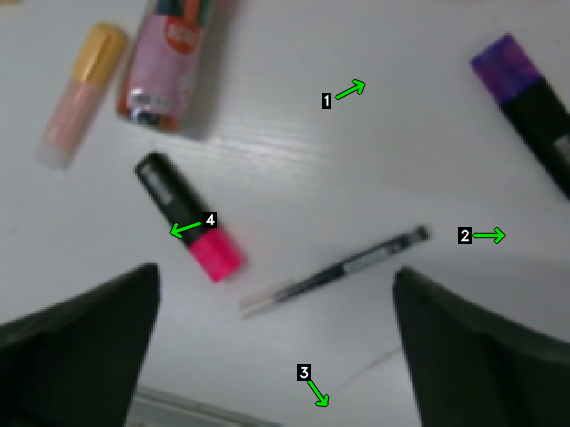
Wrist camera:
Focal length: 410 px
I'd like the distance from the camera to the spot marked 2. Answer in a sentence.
Measured from the camera, the spot marked 2 is 25.0 cm away.
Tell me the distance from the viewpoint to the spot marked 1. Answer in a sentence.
The distance between the lens and the spot marked 1 is 26.4 cm.
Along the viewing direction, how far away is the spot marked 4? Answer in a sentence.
The spot marked 4 has a depth from the camera of 30.8 cm.
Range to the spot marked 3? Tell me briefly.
The scene depth at the spot marked 3 is 28.9 cm.
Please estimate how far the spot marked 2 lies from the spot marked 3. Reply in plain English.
Straight-line distance, the spot marked 2 to the spot marked 3: 16.9 cm.
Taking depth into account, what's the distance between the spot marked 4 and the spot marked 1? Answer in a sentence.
A string stretched from the spot marked 4 to the spot marked 1 would measure 17.3 cm.
